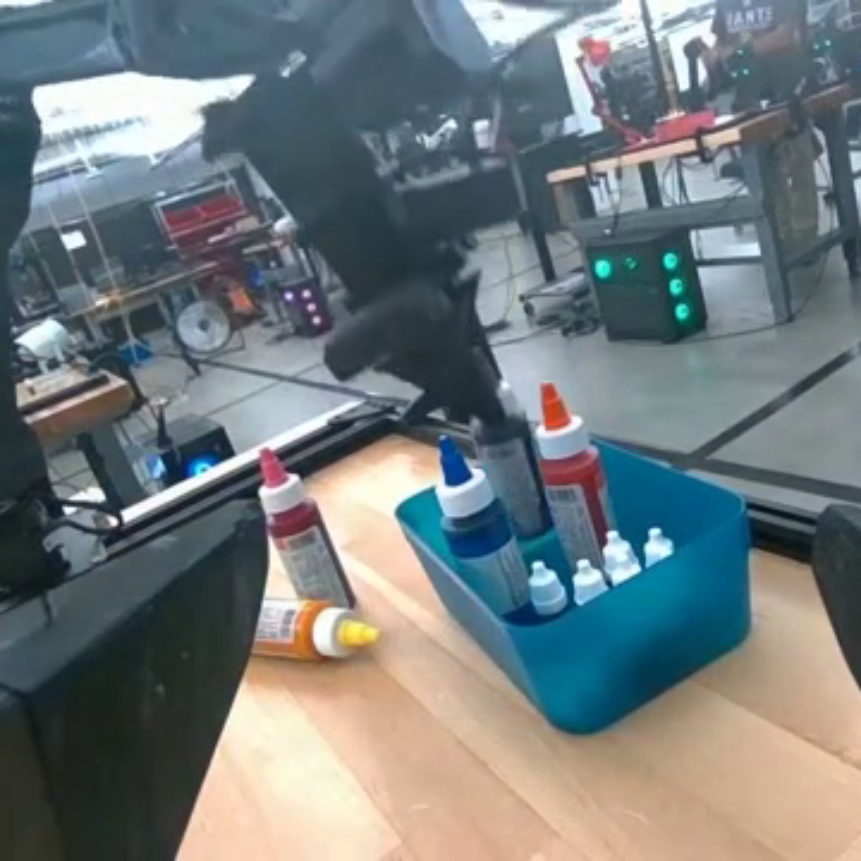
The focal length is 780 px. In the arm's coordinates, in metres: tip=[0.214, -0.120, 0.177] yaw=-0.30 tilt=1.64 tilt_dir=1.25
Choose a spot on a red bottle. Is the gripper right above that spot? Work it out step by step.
Red bottle: at (568, 453)
Spot straight below the gripper: below the picture
Offset right in the picture ≈ 0.014 m
Offset up in the picture ≈ 0.268 m
Picture right, in the arm's axes = (cos(yaw), sin(yaw)) = (cos(-0.30), sin(-0.30)) = (0.955, -0.296)
Picture up, in the arm's axes = (-sin(yaw), cos(yaw)) = (0.296, 0.955)
Move = offset right × picture right + offset up × picture up = 0.014 × (0.955, -0.296) + 0.268 × (0.296, 0.955) = (0.093, 0.252) m
Target = tip + move = (0.214, -0.120) + (0.093, 0.252) = (0.307, 0.132) m
Length of the move = √(0.093² + 0.252²) = 0.269 m
Lined up (within 0.02 m)? 0.269 ≥ 0.02, so no
